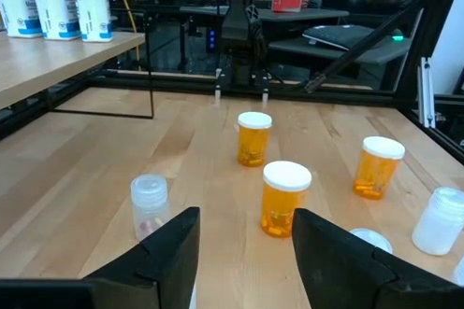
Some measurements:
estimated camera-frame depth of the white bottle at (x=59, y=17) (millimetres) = 396
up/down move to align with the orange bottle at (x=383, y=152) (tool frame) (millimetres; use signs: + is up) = -41
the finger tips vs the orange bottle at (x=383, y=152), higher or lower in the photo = lower
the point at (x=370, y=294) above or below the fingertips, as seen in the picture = below
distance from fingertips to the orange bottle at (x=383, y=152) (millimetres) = 293
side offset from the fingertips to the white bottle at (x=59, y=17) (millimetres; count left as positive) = +225
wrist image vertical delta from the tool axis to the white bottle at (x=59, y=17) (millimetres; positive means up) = +112
